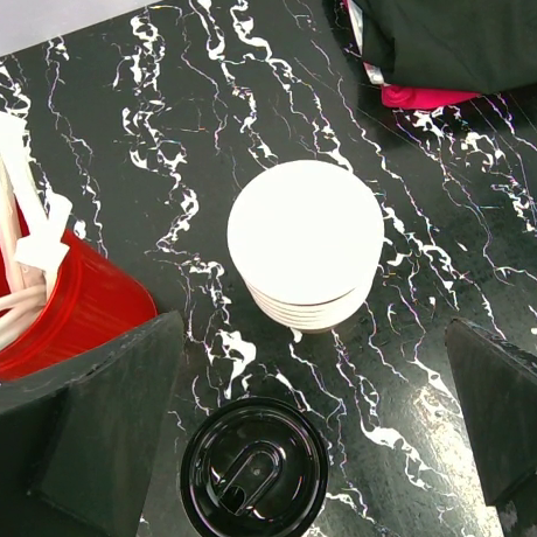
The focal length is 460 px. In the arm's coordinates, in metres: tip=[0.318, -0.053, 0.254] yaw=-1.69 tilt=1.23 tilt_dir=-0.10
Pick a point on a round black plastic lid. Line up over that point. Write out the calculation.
Round black plastic lid: at (255, 469)
Where the gripper would land: (326, 398)
Offset right in the image ~ -0.044 m
Offset up in the image ~ -0.052 m
Image right, in the arm's axes = (cos(yaw), sin(yaw)) = (cos(-1.69), sin(-1.69)) = (-0.119, -0.993)
Image up, in the arm's axes = (-sin(yaw), cos(yaw)) = (0.993, -0.119)
Move = offset right * image right + offset up * image up = -0.044 * (-0.119, -0.993) + (-0.052) * (0.993, -0.119) = (-0.046, 0.050) m
Goal = tip + move = (0.318, -0.053) + (-0.046, 0.050) = (0.272, -0.003) m
Length of the move = sqrt((-0.046)**2 + 0.050**2) = 0.068 m
Lined up before the move (within 0.02 m)? 0.068 >= 0.02, so no
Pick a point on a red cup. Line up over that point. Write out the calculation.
Red cup: at (96, 301)
Where the gripper would land: (326, 398)
Offset right in the image ~ -0.147 m
Offset up in the image ~ 0.048 m
Image right, in the arm's axes = (cos(yaw), sin(yaw)) = (cos(-1.69), sin(-1.69)) = (-0.119, -0.993)
Image up, in the arm's axes = (-sin(yaw), cos(yaw)) = (0.993, -0.119)
Move = offset right * image right + offset up * image up = -0.147 * (-0.119, -0.993) + 0.048 * (0.993, -0.119) = (0.065, 0.140) m
Goal = tip + move = (0.318, -0.053) + (0.065, 0.140) = (0.383, 0.087) m
Length of the move = sqrt(0.065**2 + 0.140**2) = 0.154 m
Lined up before the move (within 0.02 m)? 0.154 >= 0.02, so no
